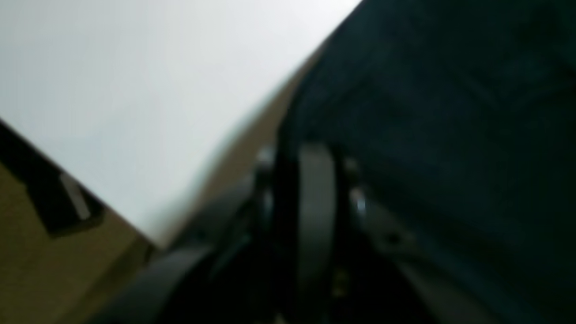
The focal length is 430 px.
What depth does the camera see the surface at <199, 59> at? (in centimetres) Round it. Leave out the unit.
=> 14
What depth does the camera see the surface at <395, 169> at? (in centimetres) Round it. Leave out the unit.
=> 14
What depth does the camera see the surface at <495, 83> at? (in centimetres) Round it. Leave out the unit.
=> 16
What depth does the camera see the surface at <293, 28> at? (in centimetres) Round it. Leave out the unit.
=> 15
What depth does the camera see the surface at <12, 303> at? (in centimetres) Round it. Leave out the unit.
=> 86
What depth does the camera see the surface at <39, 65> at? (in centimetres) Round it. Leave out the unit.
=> 13
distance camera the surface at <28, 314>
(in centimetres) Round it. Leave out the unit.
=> 86
